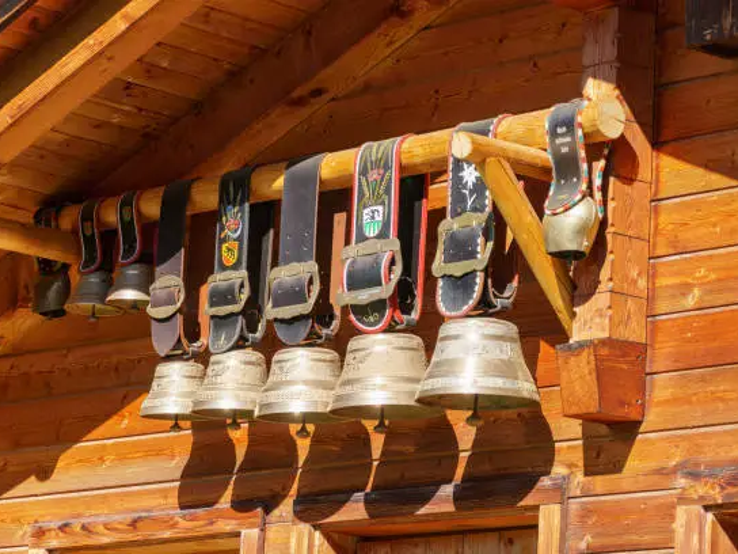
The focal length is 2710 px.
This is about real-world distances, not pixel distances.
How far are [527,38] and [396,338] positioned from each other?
1.43 meters

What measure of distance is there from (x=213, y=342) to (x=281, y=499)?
2.50 ft

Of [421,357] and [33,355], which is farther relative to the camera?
[33,355]

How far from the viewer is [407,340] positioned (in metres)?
9.83

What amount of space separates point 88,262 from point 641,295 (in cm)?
280

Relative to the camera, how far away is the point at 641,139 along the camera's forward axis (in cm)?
975

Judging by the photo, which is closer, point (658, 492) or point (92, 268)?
point (658, 492)

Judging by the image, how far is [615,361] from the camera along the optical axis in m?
9.43

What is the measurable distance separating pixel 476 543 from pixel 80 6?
254 centimetres

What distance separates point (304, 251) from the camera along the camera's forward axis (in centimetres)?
1033

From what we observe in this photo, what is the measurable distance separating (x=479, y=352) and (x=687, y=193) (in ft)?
3.22

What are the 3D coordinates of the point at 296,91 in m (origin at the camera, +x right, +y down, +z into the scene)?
(-0.30, -0.76, 11.17)

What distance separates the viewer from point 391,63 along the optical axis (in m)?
11.1

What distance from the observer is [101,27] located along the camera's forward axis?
394 inches

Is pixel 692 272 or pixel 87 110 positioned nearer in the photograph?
pixel 692 272

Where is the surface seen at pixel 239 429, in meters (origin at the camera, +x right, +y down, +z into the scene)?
(-0.53, 0.63, 11.11)

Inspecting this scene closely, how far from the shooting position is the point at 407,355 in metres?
9.79

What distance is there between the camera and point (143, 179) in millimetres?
11717

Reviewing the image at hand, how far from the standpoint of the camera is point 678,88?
984 cm

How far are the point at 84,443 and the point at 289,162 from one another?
81.6 inches

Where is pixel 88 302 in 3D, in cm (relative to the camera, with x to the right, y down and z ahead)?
(-117, 11, 1132)
